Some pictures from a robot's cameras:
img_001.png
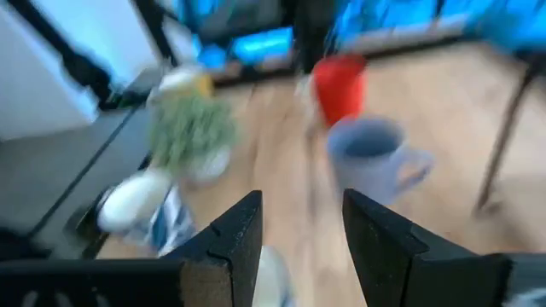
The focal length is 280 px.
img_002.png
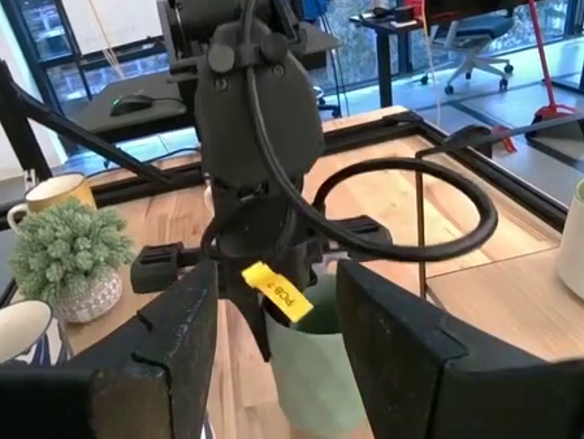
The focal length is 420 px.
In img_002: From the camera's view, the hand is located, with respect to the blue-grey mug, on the right.
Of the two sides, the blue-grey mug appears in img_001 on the right.
